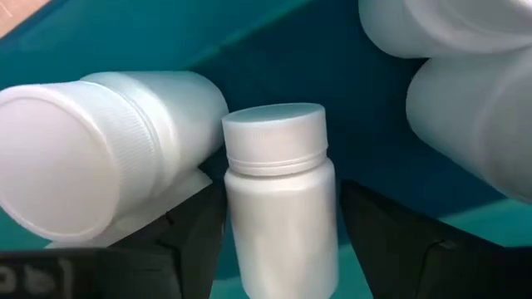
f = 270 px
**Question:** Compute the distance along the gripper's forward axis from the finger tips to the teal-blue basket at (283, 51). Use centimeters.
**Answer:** 1.7

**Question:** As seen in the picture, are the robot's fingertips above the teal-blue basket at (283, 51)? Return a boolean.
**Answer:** false

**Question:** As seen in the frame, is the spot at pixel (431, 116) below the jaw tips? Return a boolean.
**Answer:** false

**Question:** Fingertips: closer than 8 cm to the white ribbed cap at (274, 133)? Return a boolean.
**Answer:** true

